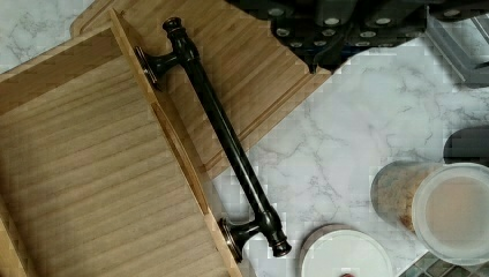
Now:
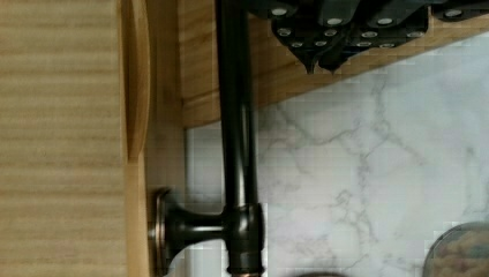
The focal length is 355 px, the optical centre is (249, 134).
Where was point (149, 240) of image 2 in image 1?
[229, 246]
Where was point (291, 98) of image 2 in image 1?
[262, 137]
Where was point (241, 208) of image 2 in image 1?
[263, 212]
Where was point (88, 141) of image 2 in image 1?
[161, 211]
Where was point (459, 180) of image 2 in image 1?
[371, 145]
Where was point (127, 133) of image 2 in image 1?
[196, 201]
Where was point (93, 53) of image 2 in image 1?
[142, 161]
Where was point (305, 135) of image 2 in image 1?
[279, 155]
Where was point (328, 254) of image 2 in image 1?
[318, 215]
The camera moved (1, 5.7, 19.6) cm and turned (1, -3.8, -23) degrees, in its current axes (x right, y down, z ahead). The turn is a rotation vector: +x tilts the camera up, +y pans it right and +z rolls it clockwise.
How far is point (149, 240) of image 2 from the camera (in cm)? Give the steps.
In image 1: (229, 246)
Lens distortion: small
Corrected for the turn = (229, 246) rotated by (-1, 3.8, 23) degrees = (209, 240)
Parallax in x = 209 - 149 = 60 px
Pixels from centre = 209 - 249 = -40 px
Depth = (focal length * move right - pixels from centre * move ahead) / parallax = (355 * 1 - (-40) * 19.6) / 60 = (355 - (-784)) / 60 = 1139 / 60 = 19.0 cm
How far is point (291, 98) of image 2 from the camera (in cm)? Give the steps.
In image 1: (262, 137)
Lens distortion: small
Corrected for the turn = (262, 137) rotated by (-1, 3.8, 23) degrees = (282, 153)
Parallax in y = 153 - 98 = 55 px
Pixels from centre = 153 - 134 = 19 px
Depth = (focal length * move down - pixels from centre * move ahead) / parallax = (355 * 5.7 - 19 * 19.6) / 55 = (2023.5 - 372.4) / 55 = 1651.1 / 55 = 30.0 cm
